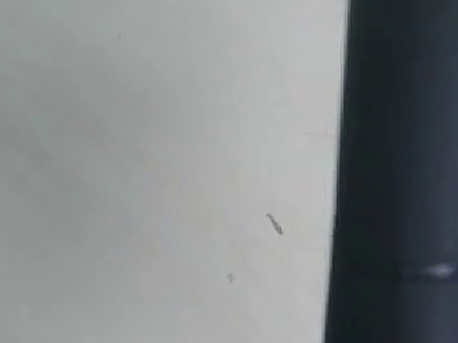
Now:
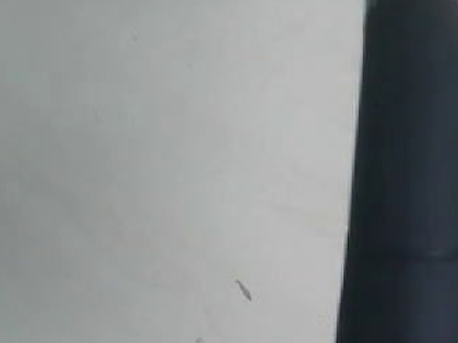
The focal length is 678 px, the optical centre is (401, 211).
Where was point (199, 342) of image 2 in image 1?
[231, 274]
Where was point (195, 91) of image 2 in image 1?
[223, 7]
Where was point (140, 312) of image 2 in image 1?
[171, 242]
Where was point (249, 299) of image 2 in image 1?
[280, 233]
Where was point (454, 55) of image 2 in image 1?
moved
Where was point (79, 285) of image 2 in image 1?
[111, 214]
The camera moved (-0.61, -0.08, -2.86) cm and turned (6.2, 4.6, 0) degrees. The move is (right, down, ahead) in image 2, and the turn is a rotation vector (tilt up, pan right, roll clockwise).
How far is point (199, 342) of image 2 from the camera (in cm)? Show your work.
In image 1: (231, 274)
Lens distortion: small
With the camera's turn undone = (231, 274) rotated by (-6.2, -4.6, 0) degrees = (168, 352)
Parallax in x = 168 - 199 = -31 px
Pixels from centre = 168 - 401 = -233 px
Depth = (focal length × move right - pixels from centre × move ahead) / parallax = (678 × (-0.61) - (-233) × (-2.86)) / (-31) = (-413.58 - 666.38) / (-31) = -1079.96 / (-31) = 34.8 cm
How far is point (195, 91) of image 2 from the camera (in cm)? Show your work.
In image 1: (223, 7)
Lens distortion: small
With the camera's turn undone = (223, 7) rotated by (-6.2, -4.6, 0) degrees = (169, 81)
Parallax in x = 169 - 195 = -26 px
Pixels from centre = 169 - 401 = -232 px
Depth = (focal length × move right - pixels from centre × move ahead) / parallax = (678 × (-0.61) - (-232) × (-2.86)) / (-26) = (-413.58 - 663.52) / (-26) = -1077.1 / (-26) = 41.4 cm
